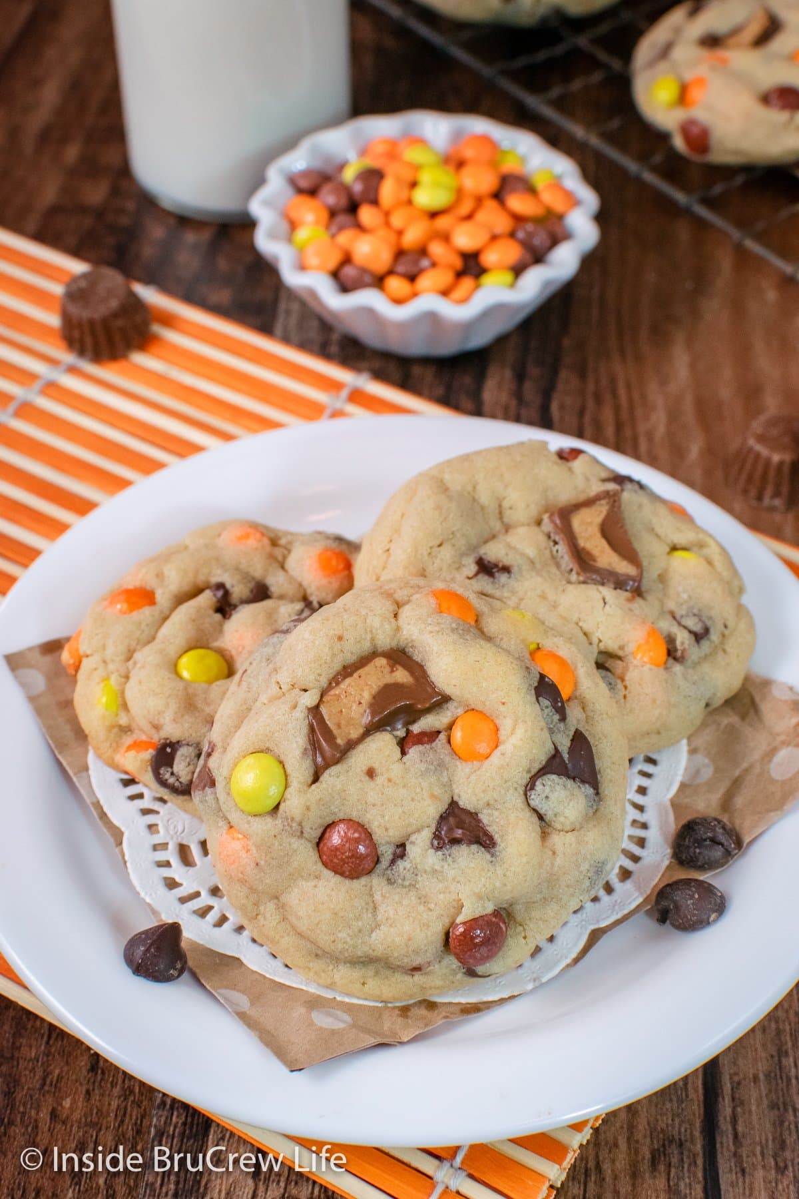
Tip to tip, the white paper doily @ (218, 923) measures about 11.1 cm.
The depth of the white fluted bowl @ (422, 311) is 49.7 cm.
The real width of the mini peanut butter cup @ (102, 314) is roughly 2.7 cm.
